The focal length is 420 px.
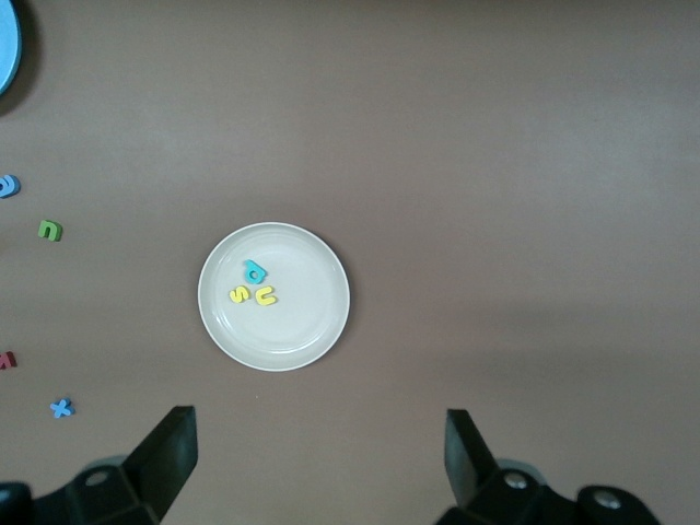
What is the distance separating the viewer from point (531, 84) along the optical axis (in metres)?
0.533

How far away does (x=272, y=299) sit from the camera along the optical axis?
56.6 centimetres

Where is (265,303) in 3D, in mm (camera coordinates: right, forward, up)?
(-117, 566, -53)

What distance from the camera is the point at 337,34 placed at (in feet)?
1.738

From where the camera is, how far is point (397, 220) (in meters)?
0.559

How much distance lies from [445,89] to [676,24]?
29.3 cm

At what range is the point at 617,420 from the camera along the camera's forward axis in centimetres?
58.8

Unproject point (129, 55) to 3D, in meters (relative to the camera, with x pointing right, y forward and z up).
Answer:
(-0.286, 0.538, 0.268)

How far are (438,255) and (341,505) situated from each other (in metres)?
0.390

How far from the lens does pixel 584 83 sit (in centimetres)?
53.2

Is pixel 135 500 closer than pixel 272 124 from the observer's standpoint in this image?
Yes

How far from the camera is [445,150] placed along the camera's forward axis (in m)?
0.546

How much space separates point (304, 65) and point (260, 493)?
0.599 metres

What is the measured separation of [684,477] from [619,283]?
29.8cm

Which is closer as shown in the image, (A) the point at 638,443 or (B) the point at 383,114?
(B) the point at 383,114

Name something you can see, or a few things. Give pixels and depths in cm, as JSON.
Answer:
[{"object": "beige plate", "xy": [307, 317], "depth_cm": 57.2}]

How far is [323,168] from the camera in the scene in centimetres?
55.2

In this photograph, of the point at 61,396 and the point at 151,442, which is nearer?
the point at 151,442
